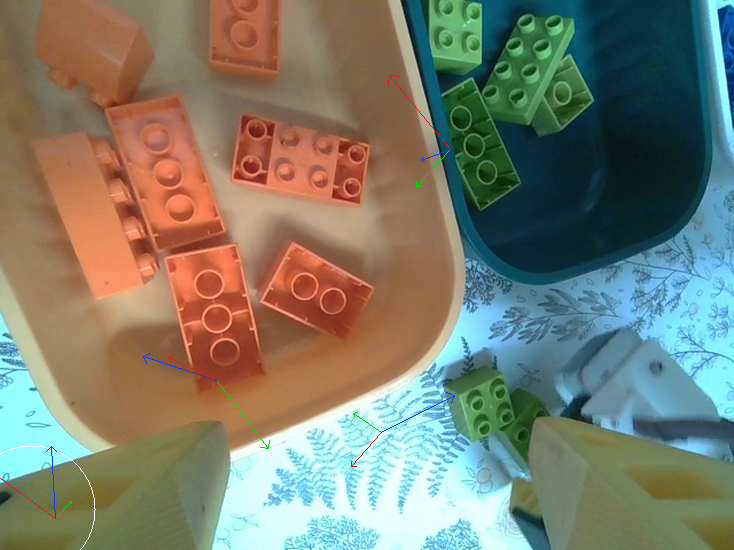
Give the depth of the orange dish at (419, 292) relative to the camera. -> 216 mm
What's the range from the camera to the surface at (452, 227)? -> 190 mm
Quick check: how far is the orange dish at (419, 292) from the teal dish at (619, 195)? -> 158 mm
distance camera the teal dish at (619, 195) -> 278 mm
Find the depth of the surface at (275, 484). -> 240 mm
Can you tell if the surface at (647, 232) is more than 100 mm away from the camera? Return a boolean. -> true
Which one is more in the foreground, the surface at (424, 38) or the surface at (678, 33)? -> the surface at (424, 38)
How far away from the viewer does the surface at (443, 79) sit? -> 250 mm
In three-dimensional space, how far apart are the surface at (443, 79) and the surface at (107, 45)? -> 164 mm
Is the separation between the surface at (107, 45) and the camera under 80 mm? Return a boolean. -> false
